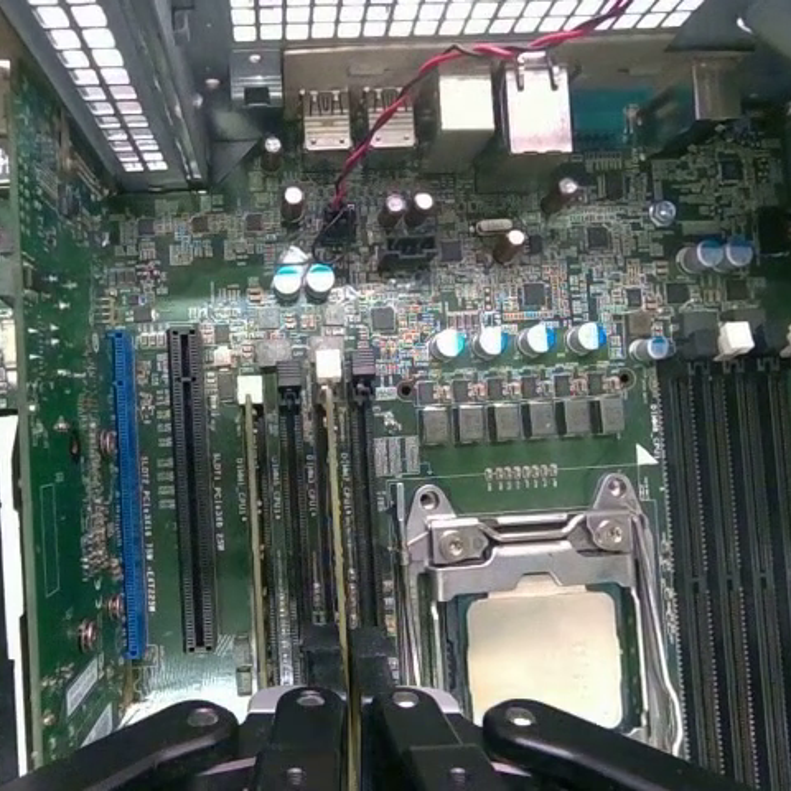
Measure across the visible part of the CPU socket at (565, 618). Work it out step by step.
Actual span ≈ 7.6 cm
Endpoints: (401, 627), (662, 613)
Span in pixels = √((662 - 401)² + (627 - 613)²) = 261 px
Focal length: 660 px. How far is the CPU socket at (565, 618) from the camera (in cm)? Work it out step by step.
Depth = focal length · actual span / span in pixels = 660 · 7.6 / 261 = 19.2 cm
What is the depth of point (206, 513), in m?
0.19
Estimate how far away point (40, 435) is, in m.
0.12
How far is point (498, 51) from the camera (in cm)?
16.1
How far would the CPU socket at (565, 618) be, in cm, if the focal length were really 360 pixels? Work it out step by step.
Depth = focal length · actual span / span in pixels = 360 · 7.6 / 261 = 10.5 cm
